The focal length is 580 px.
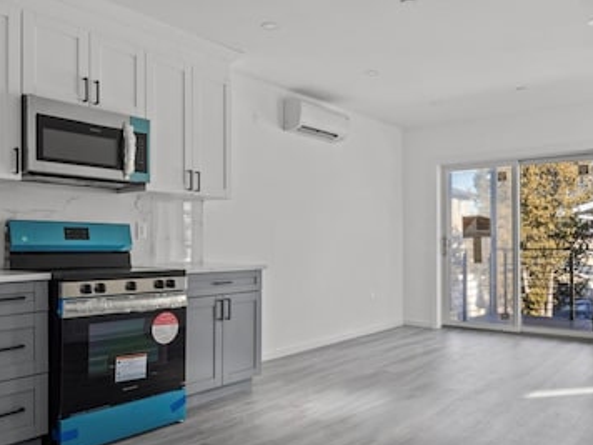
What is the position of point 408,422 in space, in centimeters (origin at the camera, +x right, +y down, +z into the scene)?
(65, 116, 334)

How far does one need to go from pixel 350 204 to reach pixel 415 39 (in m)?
2.43

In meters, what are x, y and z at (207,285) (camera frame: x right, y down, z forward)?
(-0.58, 0.41, 3.78)

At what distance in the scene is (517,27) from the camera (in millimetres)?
3922

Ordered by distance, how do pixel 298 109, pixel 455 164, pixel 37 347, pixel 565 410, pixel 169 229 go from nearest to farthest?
1. pixel 37 347
2. pixel 565 410
3. pixel 169 229
4. pixel 298 109
5. pixel 455 164

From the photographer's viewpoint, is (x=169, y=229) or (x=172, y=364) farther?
(x=169, y=229)

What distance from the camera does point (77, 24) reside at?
3435 mm

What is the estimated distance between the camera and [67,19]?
3387mm

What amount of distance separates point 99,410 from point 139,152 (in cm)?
153

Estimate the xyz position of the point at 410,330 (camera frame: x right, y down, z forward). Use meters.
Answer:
(1.32, 1.25, 6.68)

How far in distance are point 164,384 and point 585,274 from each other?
4628mm

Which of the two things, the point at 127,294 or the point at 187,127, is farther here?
the point at 187,127

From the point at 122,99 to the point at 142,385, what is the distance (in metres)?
1.74

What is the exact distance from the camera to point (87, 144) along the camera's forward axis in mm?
3345

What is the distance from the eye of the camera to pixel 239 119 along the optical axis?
16.4ft

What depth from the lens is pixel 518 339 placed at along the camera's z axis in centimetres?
599

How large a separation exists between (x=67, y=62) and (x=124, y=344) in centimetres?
163

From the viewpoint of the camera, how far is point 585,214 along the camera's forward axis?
6011 mm

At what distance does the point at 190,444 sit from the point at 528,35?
135 inches

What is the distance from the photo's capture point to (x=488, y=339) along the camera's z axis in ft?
19.8

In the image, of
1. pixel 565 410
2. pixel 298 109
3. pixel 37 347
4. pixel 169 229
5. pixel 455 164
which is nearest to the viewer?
pixel 37 347

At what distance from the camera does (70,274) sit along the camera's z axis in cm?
298

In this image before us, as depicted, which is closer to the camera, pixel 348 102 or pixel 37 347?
pixel 37 347
